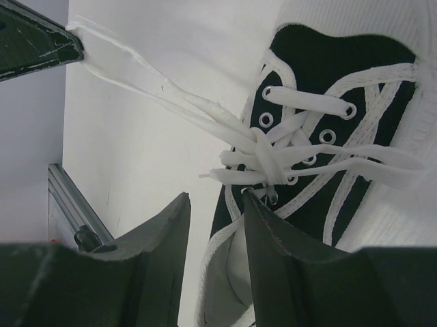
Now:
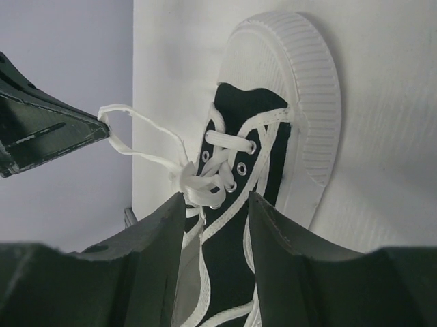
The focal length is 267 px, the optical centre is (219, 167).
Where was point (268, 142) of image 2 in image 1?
[379, 105]
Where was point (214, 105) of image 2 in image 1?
[273, 52]
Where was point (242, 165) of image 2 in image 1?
[328, 132]
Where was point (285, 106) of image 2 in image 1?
[412, 61]
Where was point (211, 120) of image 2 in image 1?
[273, 72]
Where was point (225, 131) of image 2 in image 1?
[298, 88]
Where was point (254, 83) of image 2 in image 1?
[359, 27]
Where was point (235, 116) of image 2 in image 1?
[318, 70]
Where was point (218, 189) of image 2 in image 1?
[292, 160]
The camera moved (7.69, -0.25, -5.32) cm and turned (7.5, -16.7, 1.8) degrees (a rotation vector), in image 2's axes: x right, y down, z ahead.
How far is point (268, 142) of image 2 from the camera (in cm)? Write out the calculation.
Same point in image 1: (379, 105)
Lens distortion: small
With the camera's turn undone = (379, 105) rotated by (-7.5, 16.7, -1.8) degrees = (502, 122)
Parallax in x = 502 − 268 = 234 px
Pixels from centre = 502 − 219 = 283 px
Depth = (focal length × move right − pixels from centre × move ahead) ÷ parallax = (267 × 7.69 − 283 × (-5.32)) ÷ 234 = (2053.23 − (-1505.56)) ÷ 234 = 3558.79 ÷ 234 = 15.2 cm
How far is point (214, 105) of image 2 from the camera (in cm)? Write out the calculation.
Same point in image 1: (273, 52)
Lens distortion: small
With the camera's turn undone = (273, 52) rotated by (-7.5, 16.7, -1.8) degrees = (353, 79)
Parallax in x = 353 − 214 = 139 px
Pixels from centre = 353 − 219 = 134 px
Depth = (focal length × move right − pixels from centre × move ahead) ÷ parallax = (267 × 7.69 − 134 × (-5.32)) ÷ 139 = (2053.23 − (-712.88)) ÷ 139 = 2766.11 ÷ 139 = 19.9 cm
